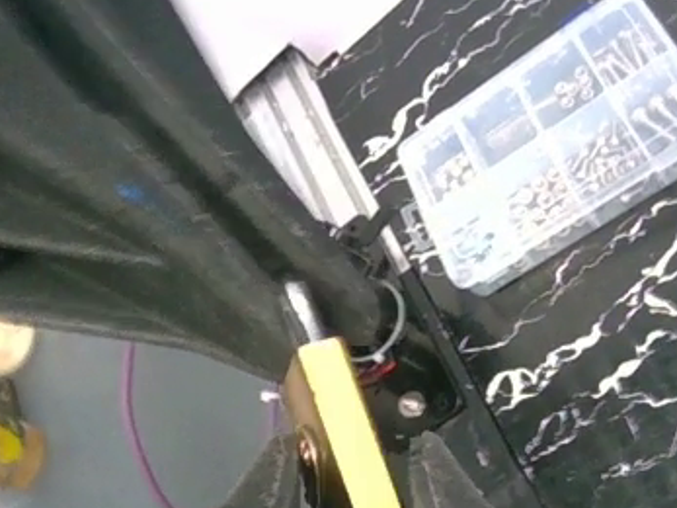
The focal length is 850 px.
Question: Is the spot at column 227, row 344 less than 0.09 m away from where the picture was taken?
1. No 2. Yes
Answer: 1.

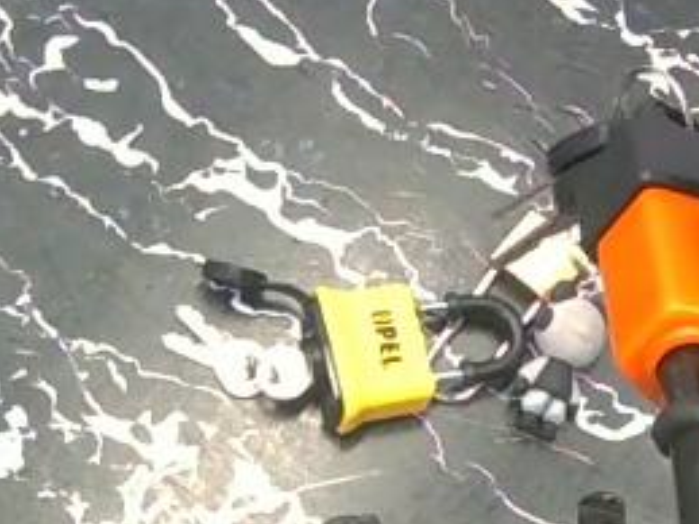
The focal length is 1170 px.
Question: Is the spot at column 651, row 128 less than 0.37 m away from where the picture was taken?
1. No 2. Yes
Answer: 2.

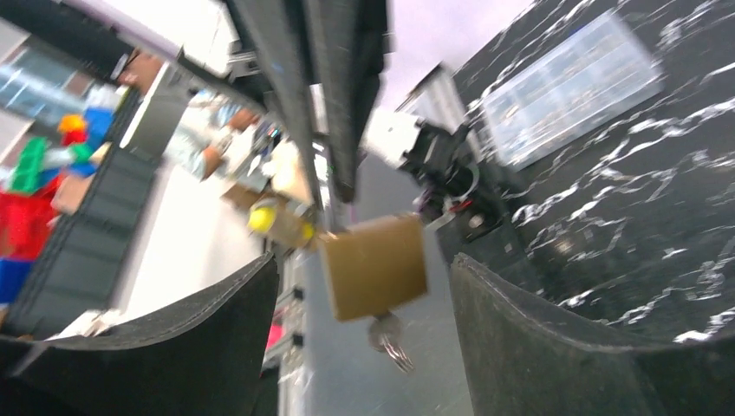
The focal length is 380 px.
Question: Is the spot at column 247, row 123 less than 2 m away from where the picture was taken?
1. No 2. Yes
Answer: 2.

